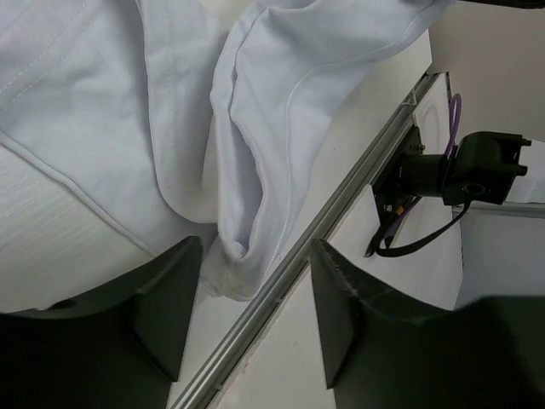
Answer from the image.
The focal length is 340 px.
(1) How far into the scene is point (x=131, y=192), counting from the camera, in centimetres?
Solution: Its depth is about 19.5 cm.
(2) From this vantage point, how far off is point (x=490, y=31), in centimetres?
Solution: It's roughly 56.8 cm from the lens.
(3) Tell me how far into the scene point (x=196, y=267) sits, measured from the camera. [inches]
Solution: 5.8 in, roughly.
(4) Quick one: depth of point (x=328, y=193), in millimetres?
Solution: Estimated at 365 mm.
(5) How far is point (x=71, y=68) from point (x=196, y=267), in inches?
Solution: roughly 4.7 in
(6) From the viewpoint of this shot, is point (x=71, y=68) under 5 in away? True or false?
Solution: false
